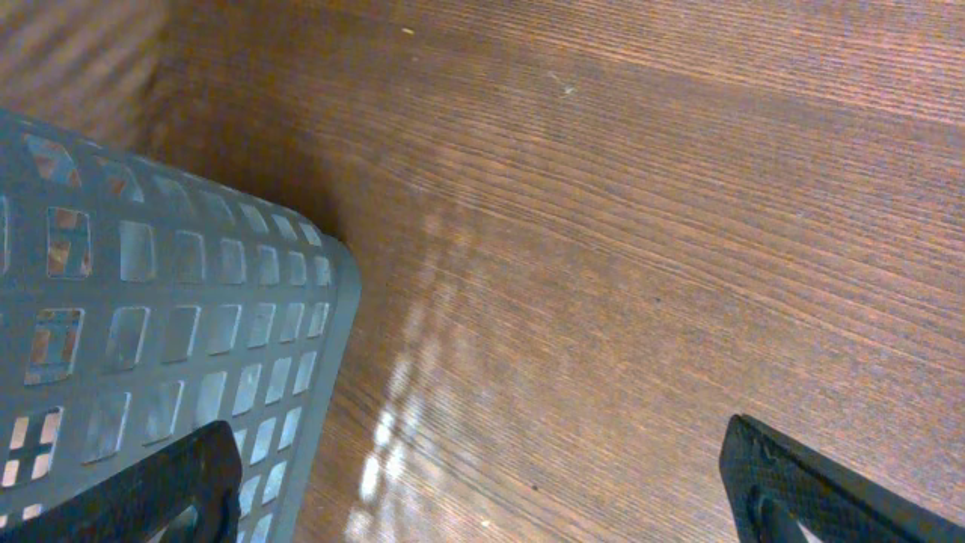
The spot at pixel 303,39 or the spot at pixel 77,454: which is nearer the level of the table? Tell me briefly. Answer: The one that's lower is the spot at pixel 303,39.
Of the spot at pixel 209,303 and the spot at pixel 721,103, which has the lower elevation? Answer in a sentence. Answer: Of the spot at pixel 209,303 and the spot at pixel 721,103, the spot at pixel 721,103 is lower.
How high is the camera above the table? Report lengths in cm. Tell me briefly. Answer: The lens's height over the table is 28.2 cm.
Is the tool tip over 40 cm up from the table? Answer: No
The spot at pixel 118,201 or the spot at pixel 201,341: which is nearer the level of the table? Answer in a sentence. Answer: Of the spot at pixel 118,201 and the spot at pixel 201,341, the spot at pixel 201,341 is lower.
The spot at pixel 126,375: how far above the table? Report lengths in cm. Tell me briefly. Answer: The spot at pixel 126,375 is 16.8 cm above the table.
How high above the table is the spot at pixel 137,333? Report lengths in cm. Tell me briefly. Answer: The spot at pixel 137,333 is 16.7 cm above the table.
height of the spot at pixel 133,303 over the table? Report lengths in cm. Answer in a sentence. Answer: Measured up from the table, the spot at pixel 133,303 is at 17.1 cm.
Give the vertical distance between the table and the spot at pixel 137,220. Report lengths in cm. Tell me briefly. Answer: The spot at pixel 137,220 is 17.1 cm above the table.
